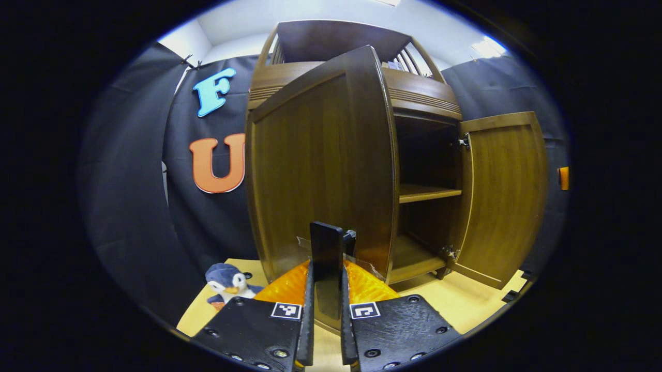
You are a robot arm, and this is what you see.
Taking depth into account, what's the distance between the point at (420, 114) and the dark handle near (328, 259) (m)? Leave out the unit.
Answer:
0.386
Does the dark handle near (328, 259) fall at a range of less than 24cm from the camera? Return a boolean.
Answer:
true
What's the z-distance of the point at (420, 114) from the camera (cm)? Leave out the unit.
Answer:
30.7
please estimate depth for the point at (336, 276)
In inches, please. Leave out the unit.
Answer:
4.2
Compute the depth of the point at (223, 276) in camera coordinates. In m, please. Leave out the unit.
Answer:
0.265
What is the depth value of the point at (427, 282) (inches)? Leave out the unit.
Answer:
16.3
